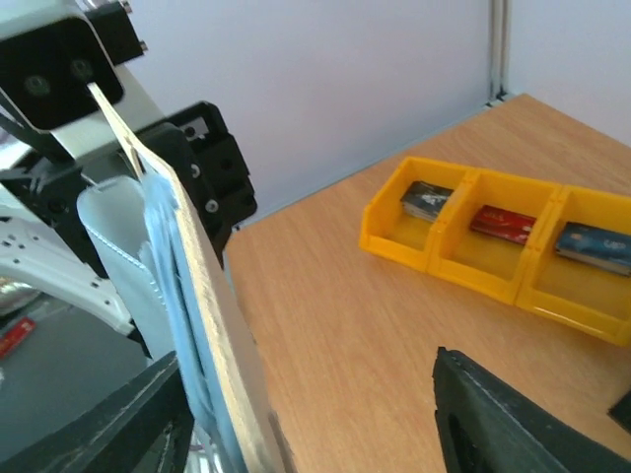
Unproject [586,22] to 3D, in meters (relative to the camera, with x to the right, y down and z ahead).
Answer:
(0.427, -0.330, 0.599)

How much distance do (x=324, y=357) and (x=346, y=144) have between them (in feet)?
1.508

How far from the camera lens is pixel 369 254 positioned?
64.8cm

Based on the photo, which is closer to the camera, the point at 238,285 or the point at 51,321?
the point at 238,285

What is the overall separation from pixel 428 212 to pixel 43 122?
1.805 feet

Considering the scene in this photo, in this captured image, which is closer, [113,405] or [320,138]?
[113,405]

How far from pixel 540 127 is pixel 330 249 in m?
0.458

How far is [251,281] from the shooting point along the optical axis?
27.15 inches

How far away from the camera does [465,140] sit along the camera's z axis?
29.96 inches

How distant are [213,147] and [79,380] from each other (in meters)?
0.630

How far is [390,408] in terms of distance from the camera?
1.570ft

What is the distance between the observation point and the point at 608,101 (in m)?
0.627

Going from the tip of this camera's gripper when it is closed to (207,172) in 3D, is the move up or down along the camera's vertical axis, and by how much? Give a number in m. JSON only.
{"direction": "up", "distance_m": 0.069}

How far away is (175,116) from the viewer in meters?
0.208

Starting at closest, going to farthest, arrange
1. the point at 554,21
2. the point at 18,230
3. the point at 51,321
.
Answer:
the point at 18,230 < the point at 554,21 < the point at 51,321

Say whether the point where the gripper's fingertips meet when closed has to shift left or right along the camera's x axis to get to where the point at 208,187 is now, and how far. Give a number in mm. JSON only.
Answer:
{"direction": "left", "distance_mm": 56}

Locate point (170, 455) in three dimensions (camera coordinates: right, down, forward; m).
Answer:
(-0.029, 0.045, 0.078)

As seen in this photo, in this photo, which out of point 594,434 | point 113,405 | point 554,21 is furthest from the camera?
point 554,21

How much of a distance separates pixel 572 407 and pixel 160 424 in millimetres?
500

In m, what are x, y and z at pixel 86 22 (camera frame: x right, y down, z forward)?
(-0.090, -0.085, 0.153)

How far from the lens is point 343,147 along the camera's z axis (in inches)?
32.51

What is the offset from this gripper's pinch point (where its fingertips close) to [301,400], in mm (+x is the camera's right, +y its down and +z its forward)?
(-16, 191, 426)

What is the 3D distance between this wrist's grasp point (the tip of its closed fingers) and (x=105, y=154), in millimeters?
147

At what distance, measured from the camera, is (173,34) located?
591 millimetres

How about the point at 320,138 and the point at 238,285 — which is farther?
the point at 320,138

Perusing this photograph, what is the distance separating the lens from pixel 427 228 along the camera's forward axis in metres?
0.637

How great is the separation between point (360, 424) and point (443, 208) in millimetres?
344
